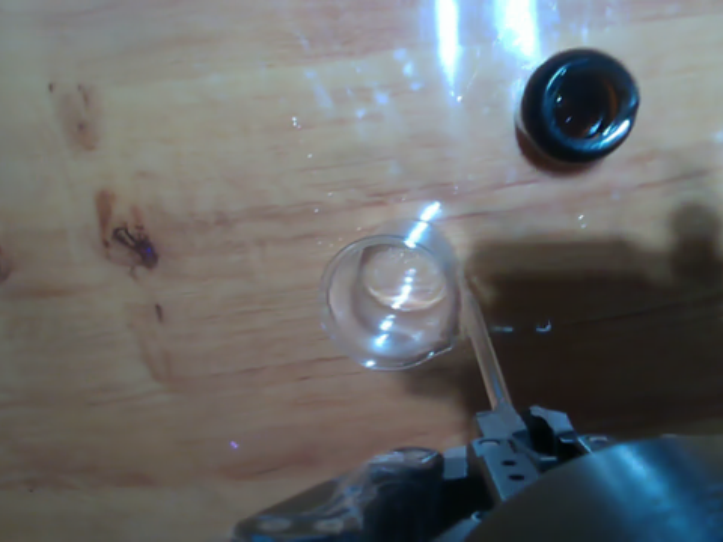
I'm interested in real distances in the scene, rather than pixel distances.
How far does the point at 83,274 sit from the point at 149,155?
9.5cm

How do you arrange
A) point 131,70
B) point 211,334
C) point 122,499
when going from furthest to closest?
1. point 122,499
2. point 211,334
3. point 131,70

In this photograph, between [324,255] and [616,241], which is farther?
[324,255]

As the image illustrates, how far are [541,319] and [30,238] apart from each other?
34.0 cm

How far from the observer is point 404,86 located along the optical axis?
40.9cm

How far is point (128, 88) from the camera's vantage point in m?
0.437

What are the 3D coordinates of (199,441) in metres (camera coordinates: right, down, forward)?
(-0.112, 0.119, 0.482)

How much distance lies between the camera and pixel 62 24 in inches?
17.15

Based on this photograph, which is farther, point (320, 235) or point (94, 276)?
point (94, 276)

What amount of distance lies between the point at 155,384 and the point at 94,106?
18.7 cm

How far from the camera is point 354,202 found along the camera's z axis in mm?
429

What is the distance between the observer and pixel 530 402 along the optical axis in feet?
1.432

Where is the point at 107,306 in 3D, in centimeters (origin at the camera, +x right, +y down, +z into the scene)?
(-17.0, 2.4, 47.1)

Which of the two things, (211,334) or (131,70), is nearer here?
(131,70)

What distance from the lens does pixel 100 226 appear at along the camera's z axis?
1.509 feet

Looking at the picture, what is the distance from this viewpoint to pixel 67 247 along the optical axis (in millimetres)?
467

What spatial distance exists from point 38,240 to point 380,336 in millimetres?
237

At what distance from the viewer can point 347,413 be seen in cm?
45.9

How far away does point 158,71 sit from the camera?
0.432 m

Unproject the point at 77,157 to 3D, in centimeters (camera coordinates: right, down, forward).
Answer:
(-18.2, -7.3, 45.2)

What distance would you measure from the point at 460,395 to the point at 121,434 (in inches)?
9.45

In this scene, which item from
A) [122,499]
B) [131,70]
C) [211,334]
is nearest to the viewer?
[131,70]

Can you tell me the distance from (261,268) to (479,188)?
15.0 centimetres
